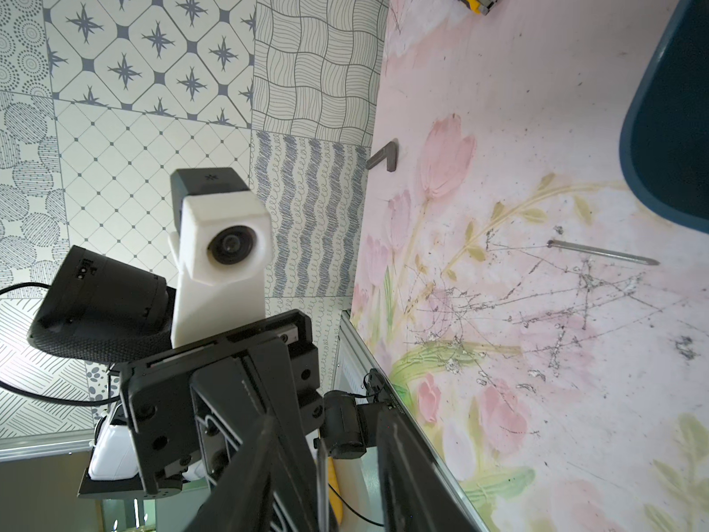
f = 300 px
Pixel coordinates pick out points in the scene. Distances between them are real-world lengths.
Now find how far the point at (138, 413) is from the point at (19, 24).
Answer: Just about 26.9 inches.
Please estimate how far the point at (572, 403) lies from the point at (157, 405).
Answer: The distance is about 12.5 inches.
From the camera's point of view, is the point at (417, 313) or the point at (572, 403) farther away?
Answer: The point at (417, 313) sits farther back.
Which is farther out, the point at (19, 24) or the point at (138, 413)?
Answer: The point at (19, 24), by depth.
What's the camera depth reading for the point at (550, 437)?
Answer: 11.7 inches.
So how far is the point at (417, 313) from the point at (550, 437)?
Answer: Somewhere around 8.7 inches.
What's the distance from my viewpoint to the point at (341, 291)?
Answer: Roughly 30.9 inches.
